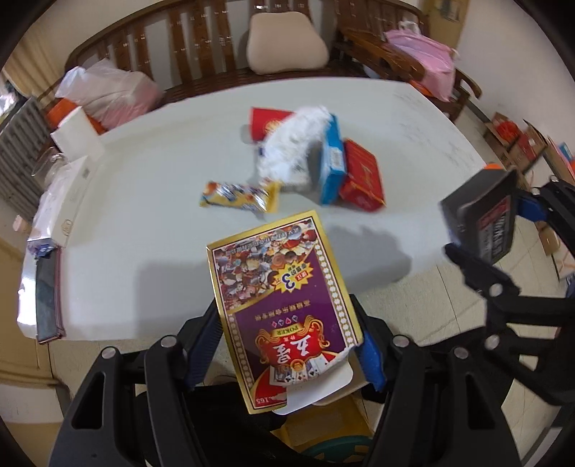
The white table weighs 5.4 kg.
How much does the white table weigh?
The white table weighs 5.4 kg.
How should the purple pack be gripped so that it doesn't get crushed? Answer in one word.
Gently
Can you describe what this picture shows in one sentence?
Seen from above, black robot grippers are at work by a white table with a few small packages on it, one of them holding a purple pack with a gold border, with a wooden bench behind the table.
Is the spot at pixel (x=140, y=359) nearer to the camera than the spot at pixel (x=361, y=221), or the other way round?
The spot at pixel (x=140, y=359)
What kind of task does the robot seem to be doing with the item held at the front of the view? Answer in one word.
Holding
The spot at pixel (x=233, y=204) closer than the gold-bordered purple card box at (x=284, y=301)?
Nope
